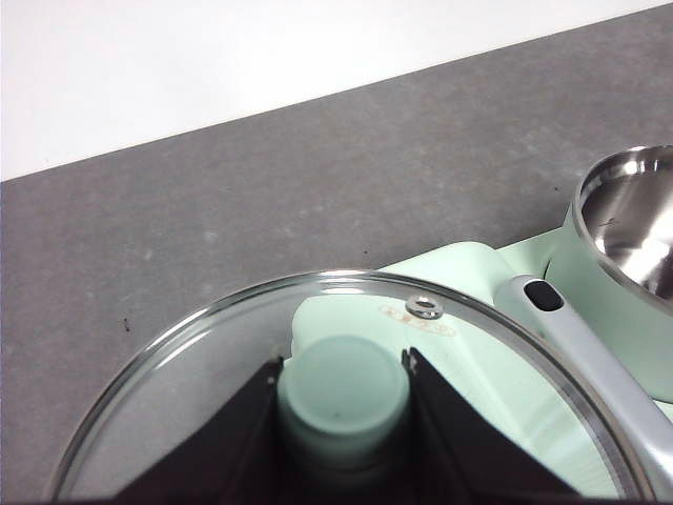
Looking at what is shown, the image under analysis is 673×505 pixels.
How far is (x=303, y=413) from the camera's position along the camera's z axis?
0.097 m

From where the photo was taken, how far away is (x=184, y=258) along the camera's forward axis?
0.484 meters

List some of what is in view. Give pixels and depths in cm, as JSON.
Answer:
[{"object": "lid", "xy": [211, 380], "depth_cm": 16.0}]

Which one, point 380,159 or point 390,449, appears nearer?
point 390,449

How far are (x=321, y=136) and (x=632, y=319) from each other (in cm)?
42.8

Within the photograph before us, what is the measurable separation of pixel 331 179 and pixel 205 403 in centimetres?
42.1

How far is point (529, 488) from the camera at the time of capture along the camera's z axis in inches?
2.65

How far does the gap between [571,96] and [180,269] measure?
0.538 meters

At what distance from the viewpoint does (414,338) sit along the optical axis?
0.172m

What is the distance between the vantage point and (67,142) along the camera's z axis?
579 mm

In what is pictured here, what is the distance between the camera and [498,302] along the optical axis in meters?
0.317

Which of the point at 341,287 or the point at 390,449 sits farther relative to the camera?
the point at 341,287

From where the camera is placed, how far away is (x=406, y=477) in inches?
4.13

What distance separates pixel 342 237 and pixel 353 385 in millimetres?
392

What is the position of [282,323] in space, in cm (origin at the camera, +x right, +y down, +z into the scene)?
(-2.3, 2.6, 17.6)

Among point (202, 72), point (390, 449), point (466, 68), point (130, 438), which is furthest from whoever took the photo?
point (466, 68)

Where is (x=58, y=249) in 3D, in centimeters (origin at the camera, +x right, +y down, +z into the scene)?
(-29.8, -0.3, 50.0)

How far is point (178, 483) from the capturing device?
0.231 ft
